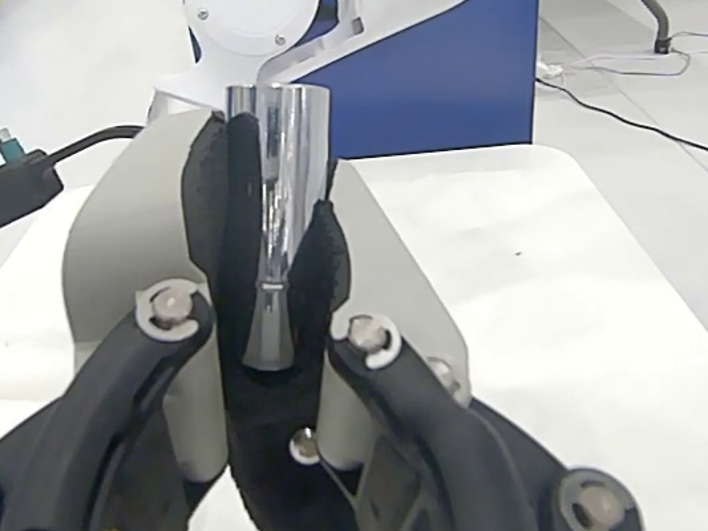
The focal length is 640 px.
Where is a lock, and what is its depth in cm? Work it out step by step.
Location: (283, 166)
Endpoints: (277, 83), (282, 367)
Span in pixels = √((282 - 277)² + (367 - 83)²) = 284 px
Physical span ≈ 4.9 cm
Depth = focal length × physical span / span in pixels = 640 × 4.9 / 284 = 11.0 cm
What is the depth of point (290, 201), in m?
0.109
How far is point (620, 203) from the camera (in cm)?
162.5
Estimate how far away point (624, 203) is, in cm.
162.1
